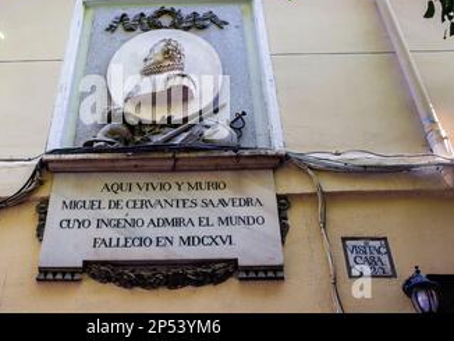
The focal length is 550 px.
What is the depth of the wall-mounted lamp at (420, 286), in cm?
391.4
